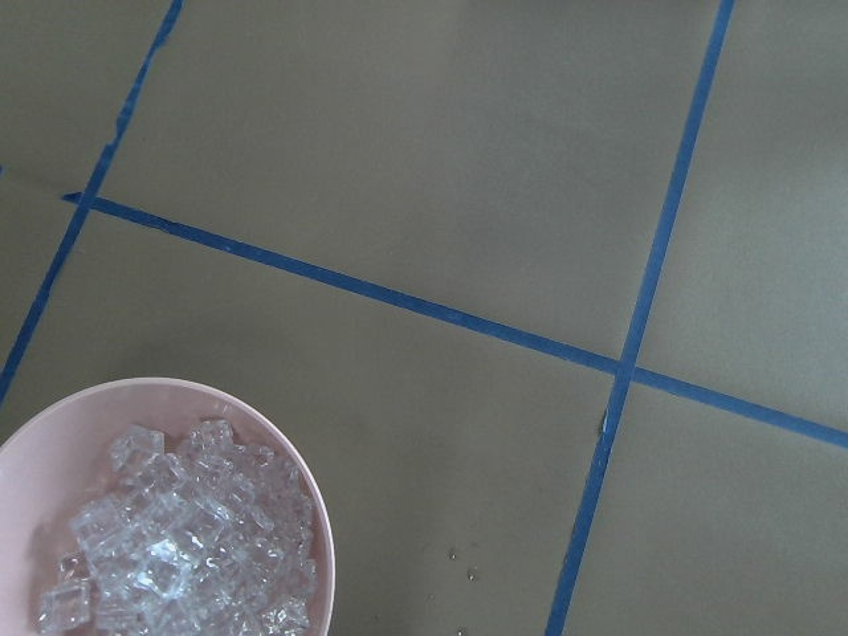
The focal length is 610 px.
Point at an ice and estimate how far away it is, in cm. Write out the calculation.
Pixel: (66, 606)
Endpoints: (40, 607), (89, 607)
Apparent span = 89 − 40 = 49 px
Actual span ≈ 2.9 cm
Distance from the camera = focal length × actual span ÷ apparent span = 610 × 2.9 ÷ 49 = 36.1 cm
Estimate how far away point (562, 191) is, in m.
0.440
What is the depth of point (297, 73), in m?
0.464
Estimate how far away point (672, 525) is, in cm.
39.6
